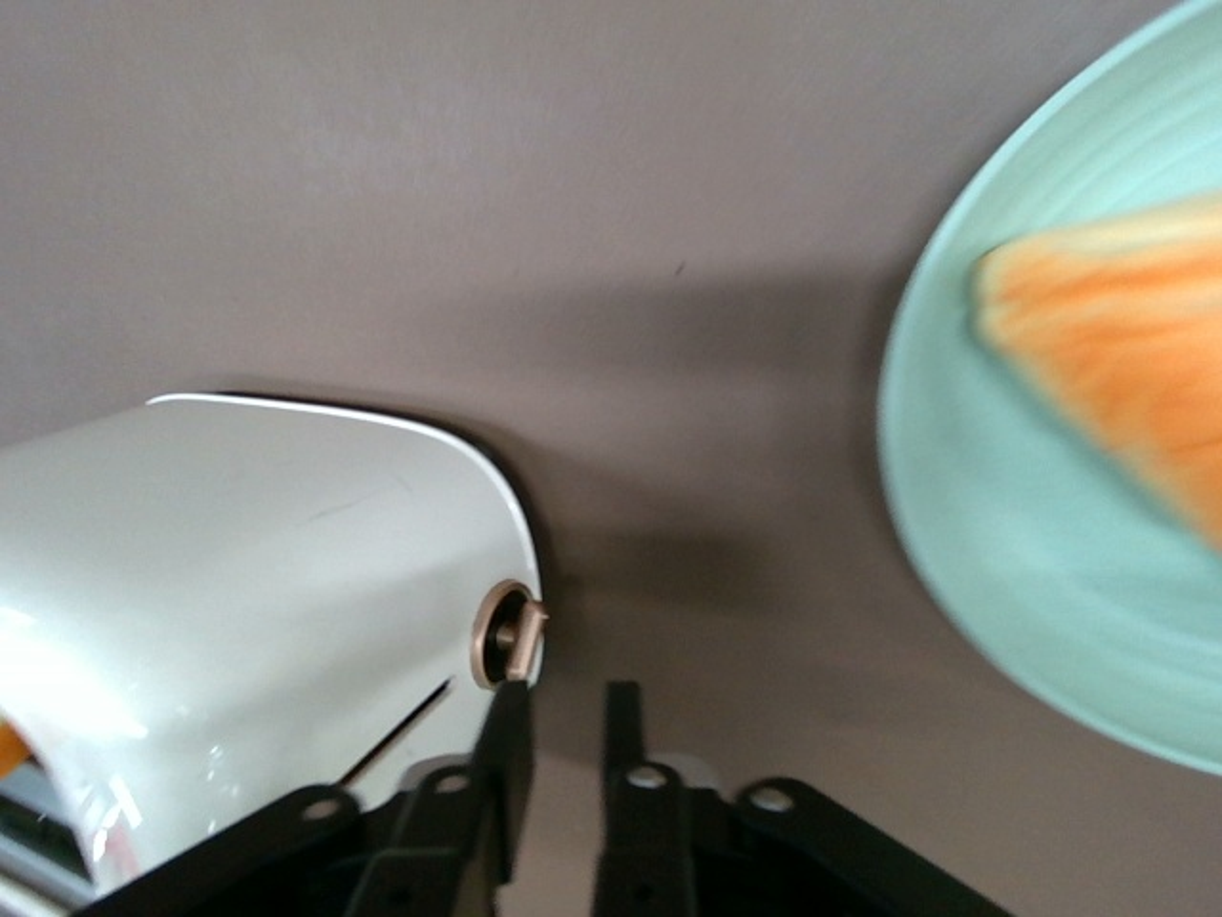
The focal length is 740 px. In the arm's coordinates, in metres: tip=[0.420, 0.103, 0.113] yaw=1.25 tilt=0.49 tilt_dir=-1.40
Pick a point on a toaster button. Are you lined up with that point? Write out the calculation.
Toaster button: pixel (512, 637)
Going straight down, the gripper lands at: (738, 502)
Error right in the image ≈ -0.070 m
Error up in the image ≈ -0.047 m
Image right, in the arm's axes = (cos(yaw), sin(yaw)) = (cos(1.25), sin(1.25)) = (0.315, 0.949)
Image up, in the arm's axes = (-sin(yaw), cos(yaw)) = (-0.949, 0.315)
Move = error right · image right + error up · image up = -0.070 · (0.315, 0.949) + (-0.047) · (-0.949, 0.315) = (0.023, -0.081) m
New position = tip + move = (0.420, 0.103) + (0.023, -0.081) = (0.443, 0.022) m
Length of the move = √(0.023² + (-0.081)²) = 0.084 m
Lined up (within 0.02 m)? 0.084 ≥ 0.02, so no
